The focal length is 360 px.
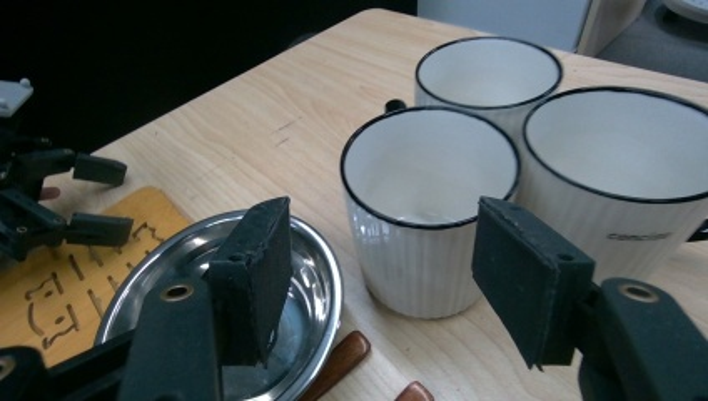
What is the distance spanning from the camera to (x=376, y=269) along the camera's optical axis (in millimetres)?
197

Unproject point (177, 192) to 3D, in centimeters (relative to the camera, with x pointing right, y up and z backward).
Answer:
(-16.1, 0.7, -33.4)

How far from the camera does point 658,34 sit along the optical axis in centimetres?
146.5

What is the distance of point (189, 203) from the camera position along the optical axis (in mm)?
323

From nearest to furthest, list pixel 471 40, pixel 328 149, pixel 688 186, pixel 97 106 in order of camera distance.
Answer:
pixel 688 186
pixel 471 40
pixel 328 149
pixel 97 106

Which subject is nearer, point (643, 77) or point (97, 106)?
point (643, 77)

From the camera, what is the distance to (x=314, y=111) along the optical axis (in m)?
0.393

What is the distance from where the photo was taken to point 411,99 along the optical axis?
0.380 m

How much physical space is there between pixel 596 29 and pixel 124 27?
158.1cm

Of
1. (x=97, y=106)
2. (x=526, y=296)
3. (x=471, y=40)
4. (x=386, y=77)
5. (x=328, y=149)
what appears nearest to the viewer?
(x=526, y=296)

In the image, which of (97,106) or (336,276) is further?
(97,106)

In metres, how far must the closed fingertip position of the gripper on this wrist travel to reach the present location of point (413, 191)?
0.128

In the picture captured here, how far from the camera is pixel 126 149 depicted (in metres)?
0.396

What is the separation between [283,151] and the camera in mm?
353

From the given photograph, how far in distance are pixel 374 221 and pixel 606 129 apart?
14.8 cm

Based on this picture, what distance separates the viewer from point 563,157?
21.4cm

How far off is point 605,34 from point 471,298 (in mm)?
1648

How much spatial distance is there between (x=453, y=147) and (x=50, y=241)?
27.3 cm

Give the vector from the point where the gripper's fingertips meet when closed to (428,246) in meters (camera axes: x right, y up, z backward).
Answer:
(0.024, -0.013, -0.046)

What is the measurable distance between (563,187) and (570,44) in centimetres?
149.8

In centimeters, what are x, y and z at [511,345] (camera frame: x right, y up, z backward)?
(9.0, -8.1, -20.3)

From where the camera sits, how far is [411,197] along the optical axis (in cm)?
24.1

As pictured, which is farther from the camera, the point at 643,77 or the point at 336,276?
the point at 643,77

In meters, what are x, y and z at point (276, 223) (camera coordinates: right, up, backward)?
(-0.018, -0.005, -0.087)

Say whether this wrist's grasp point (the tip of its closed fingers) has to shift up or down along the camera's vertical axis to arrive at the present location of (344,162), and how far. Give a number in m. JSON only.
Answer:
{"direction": "up", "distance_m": 0.026}

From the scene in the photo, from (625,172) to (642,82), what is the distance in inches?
8.22

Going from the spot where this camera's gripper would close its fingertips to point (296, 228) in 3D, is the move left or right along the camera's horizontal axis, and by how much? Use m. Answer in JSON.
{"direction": "left", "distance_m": 0.044}
